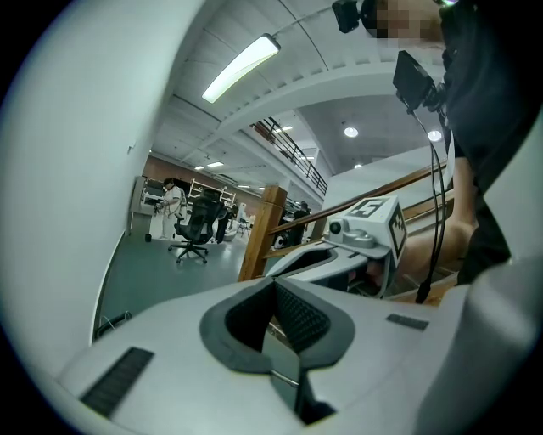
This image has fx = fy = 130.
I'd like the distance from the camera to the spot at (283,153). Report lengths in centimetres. 391.6
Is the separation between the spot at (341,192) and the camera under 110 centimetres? no
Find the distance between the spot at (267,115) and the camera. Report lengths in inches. 60.5
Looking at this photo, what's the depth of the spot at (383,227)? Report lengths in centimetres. 11.9
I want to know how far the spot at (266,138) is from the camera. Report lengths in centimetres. 325.3
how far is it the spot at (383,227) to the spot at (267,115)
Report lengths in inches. 80.4
